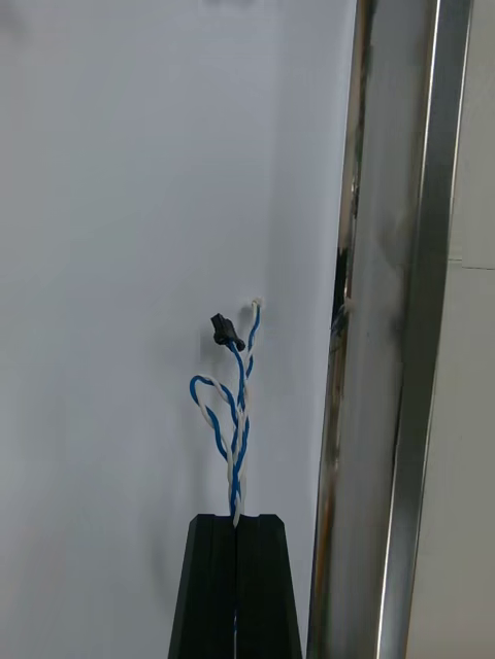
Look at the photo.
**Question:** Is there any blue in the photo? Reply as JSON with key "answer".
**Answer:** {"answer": "yes"}

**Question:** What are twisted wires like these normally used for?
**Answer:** They are used to carry electrical power or signals.

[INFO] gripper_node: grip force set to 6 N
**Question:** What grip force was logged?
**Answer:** 6 N

**Question:** How far off is the spot at (402, 309) from whoever took this picture? A rough figure will do.
**Answer:** Its depth is about 123 mm.

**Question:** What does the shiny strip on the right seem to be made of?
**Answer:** Shiny metal

